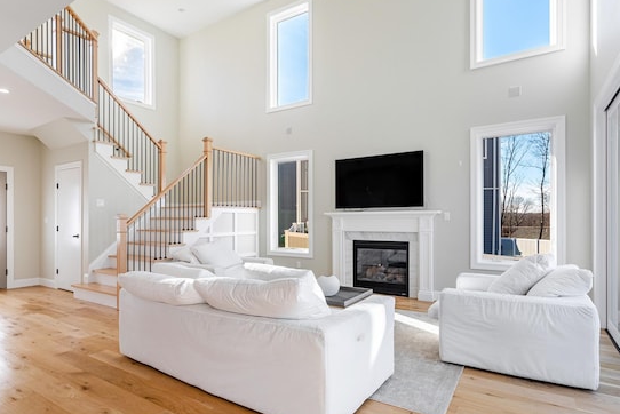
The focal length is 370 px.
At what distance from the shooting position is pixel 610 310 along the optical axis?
394 cm

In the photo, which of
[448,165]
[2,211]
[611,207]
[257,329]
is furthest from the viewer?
[2,211]

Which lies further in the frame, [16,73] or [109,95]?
[109,95]

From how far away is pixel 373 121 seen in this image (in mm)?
5801

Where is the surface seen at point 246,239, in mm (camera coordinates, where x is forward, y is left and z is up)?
(6625, 1148, -586)

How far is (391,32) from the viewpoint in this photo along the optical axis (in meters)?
5.65

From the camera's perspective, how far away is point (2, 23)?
2.94 meters

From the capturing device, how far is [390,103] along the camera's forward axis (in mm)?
5648

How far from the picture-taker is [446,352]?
3.03m

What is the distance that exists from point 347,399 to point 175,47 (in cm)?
832

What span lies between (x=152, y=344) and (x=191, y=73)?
674 centimetres

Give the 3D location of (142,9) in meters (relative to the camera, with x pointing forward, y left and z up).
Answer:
(7.09, 3.25, 3.82)

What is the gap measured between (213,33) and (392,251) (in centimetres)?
577

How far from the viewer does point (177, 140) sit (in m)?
8.21

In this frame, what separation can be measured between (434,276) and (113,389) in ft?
13.5

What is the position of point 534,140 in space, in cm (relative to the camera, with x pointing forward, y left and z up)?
(478, -277, 83)

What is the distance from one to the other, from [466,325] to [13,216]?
7.28 meters

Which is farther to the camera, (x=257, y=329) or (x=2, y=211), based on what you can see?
(x=2, y=211)

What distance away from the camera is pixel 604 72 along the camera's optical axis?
3.59m

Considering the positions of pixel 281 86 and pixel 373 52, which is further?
pixel 281 86

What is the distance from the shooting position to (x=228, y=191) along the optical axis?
6950mm

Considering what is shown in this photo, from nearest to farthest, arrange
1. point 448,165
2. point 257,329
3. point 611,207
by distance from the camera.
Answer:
point 257,329, point 611,207, point 448,165

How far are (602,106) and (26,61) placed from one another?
20.3ft
